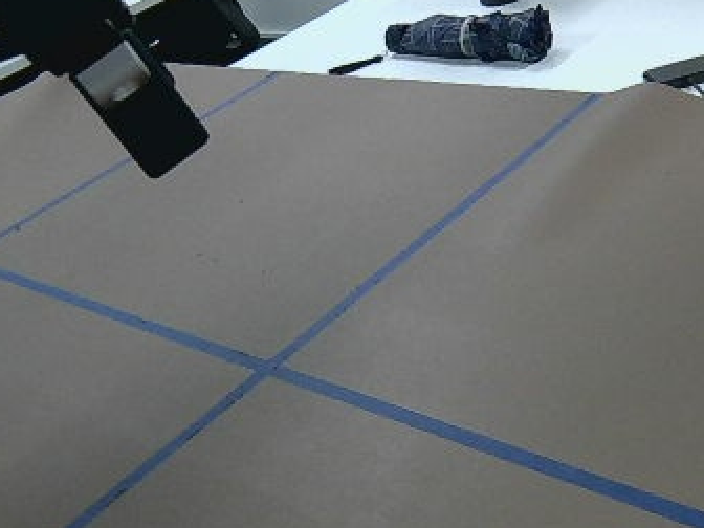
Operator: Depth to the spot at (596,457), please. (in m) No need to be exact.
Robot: 0.45 m
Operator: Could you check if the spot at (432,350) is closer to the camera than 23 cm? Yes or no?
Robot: No
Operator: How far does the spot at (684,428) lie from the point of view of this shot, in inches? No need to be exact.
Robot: 18 in
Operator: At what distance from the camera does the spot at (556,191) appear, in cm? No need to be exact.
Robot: 69 cm
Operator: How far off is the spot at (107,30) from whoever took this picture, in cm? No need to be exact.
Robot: 27 cm
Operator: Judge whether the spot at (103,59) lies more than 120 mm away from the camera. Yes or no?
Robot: Yes
